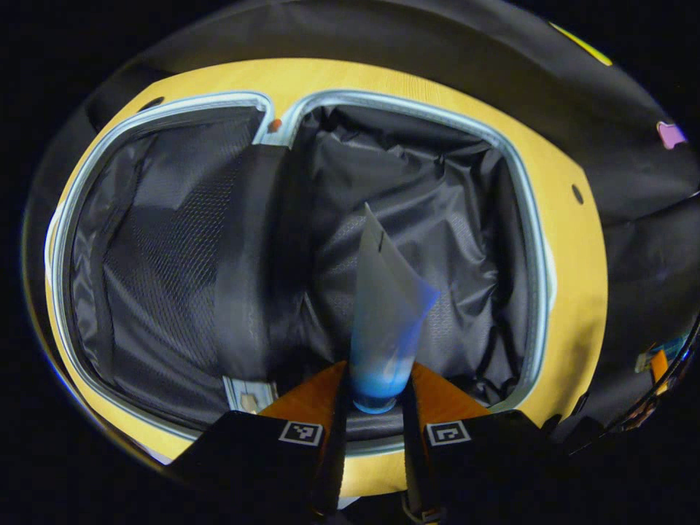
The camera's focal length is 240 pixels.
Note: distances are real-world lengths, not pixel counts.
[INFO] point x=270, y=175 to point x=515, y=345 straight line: 0.25 metres
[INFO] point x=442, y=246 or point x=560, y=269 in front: point x=442, y=246
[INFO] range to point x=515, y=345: 0.16 metres
